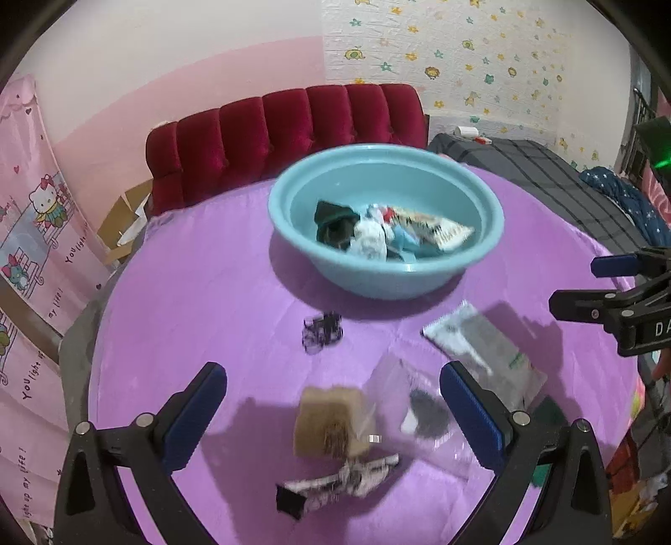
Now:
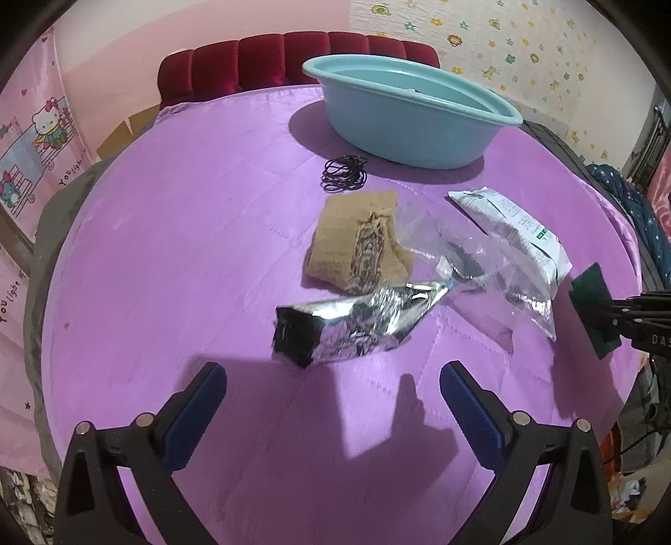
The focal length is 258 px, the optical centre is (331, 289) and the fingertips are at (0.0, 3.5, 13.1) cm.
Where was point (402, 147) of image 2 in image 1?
[379, 289]
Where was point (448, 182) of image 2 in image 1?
[426, 308]
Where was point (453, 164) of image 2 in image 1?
[431, 290]
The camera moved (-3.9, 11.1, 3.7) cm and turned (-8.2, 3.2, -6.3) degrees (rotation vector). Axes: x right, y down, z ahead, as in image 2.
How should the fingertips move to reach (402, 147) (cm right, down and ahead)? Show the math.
Same point in image 1: (379, 289)
Lens distortion: too large to triangulate
Depth ~ 22.1 cm
Right of the camera ~ 7.0 cm
Down from the camera ~ -14.1 cm
Offset = (right, down, depth) - fingertips = (7.0, -14.1, 22.1) - (0.0, 3.5, 13.1) = (7.0, -17.6, 9.0) cm
Between the fingers? no
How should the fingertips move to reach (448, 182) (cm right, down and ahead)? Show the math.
Same point in image 1: (426, 308)
Lens distortion: too large to triangulate
Depth ~ 24.6 cm
Right of the camera ~ 13.0 cm
Down from the camera ~ -11.8 cm
Offset = (right, down, depth) - fingertips = (13.0, -11.8, 24.6) - (0.0, 3.5, 13.1) = (13.0, -15.3, 11.5) cm
Between the fingers? no
